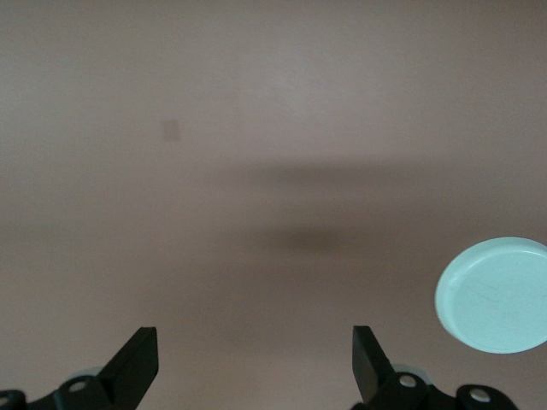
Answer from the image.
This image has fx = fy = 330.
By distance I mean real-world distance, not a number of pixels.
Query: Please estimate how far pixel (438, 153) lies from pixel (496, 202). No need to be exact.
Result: 11 centimetres.
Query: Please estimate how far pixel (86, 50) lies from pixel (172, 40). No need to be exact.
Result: 12 centimetres.
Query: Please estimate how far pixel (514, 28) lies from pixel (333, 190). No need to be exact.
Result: 29 centimetres.
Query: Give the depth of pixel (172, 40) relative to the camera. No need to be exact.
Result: 43 centimetres.
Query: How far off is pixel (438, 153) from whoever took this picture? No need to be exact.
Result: 44 centimetres.
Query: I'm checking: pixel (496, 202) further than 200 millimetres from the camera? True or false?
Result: True.
